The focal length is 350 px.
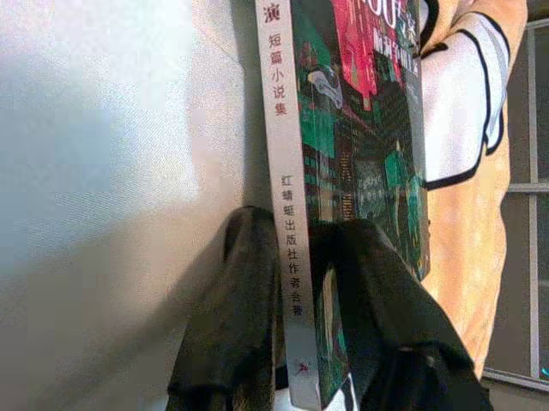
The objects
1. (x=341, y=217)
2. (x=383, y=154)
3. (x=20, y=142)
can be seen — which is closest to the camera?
(x=20, y=142)

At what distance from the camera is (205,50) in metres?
0.087

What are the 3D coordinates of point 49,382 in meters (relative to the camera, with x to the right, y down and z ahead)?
(-0.042, 0.032, 0.064)

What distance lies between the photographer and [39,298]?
0.063m

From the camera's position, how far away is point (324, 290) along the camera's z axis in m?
0.094

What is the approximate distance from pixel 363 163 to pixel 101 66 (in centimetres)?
8.7

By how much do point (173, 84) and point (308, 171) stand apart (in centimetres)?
3.8

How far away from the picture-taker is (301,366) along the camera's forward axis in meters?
0.093

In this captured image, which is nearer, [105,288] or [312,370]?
[105,288]

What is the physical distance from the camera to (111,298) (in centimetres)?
7.2

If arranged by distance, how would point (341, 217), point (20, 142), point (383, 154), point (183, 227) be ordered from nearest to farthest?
point (20, 142) → point (183, 227) → point (341, 217) → point (383, 154)

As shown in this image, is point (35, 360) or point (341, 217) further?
point (341, 217)

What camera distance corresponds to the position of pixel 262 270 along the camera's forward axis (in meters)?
0.075

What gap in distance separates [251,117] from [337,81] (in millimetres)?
29

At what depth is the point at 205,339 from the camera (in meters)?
0.061

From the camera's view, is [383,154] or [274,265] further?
[383,154]

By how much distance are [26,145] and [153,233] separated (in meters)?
0.029

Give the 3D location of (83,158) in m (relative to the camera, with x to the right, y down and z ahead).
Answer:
(-0.037, -0.009, 0.067)

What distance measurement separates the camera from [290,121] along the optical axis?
0.086 metres

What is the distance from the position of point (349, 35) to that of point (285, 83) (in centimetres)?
4.5

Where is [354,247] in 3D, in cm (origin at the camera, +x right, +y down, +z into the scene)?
(1.8, 0.9, 8.1)

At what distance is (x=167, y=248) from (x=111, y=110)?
32 mm

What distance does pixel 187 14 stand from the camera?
83mm
